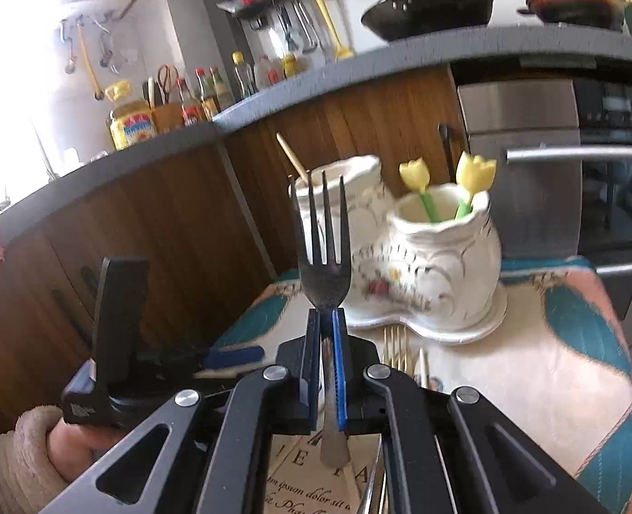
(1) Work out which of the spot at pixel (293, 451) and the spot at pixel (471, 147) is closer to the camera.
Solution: spot at pixel (293, 451)
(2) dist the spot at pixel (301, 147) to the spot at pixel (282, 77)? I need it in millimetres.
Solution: 583
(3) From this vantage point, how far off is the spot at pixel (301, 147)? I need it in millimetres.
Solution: 482
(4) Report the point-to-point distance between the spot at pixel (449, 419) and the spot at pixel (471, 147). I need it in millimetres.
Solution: 412
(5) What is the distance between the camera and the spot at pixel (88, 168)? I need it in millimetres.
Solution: 293
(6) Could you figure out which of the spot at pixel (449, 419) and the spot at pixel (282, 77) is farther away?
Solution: spot at pixel (282, 77)
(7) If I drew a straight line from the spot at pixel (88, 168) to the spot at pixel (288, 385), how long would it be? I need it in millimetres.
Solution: 420
